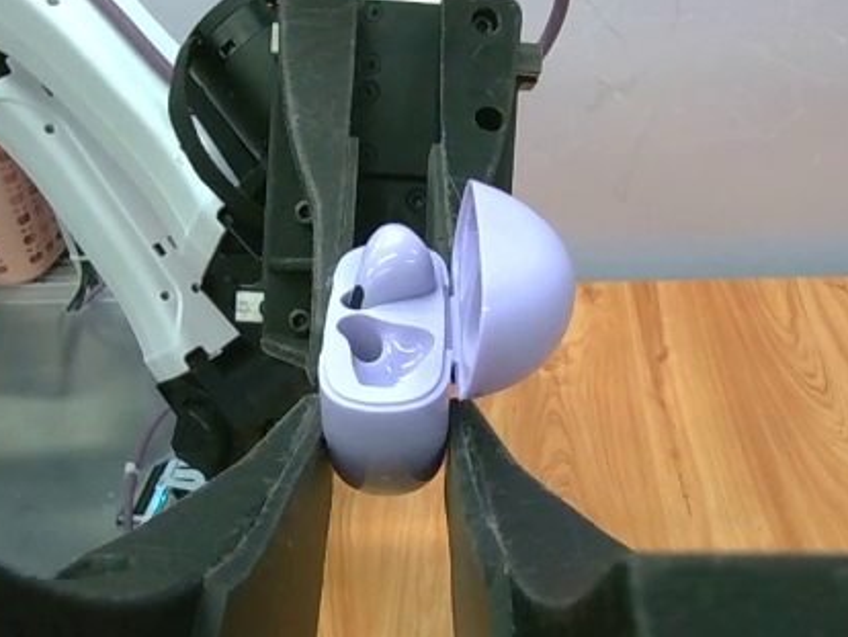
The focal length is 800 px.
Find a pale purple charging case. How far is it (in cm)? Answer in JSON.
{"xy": [486, 326], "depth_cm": 11.5}
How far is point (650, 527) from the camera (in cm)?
52.6
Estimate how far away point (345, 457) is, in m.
0.123
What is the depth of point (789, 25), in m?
0.640
